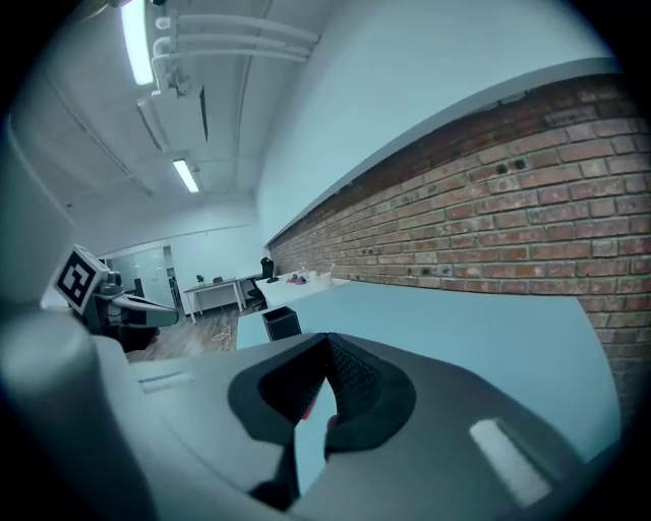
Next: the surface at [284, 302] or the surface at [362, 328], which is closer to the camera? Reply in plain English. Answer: It looks like the surface at [362, 328] is nearer.
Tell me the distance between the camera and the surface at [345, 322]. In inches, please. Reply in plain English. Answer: 20.2 inches from the camera.
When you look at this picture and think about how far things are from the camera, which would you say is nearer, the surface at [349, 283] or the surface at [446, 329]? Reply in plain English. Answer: That's the surface at [446, 329].
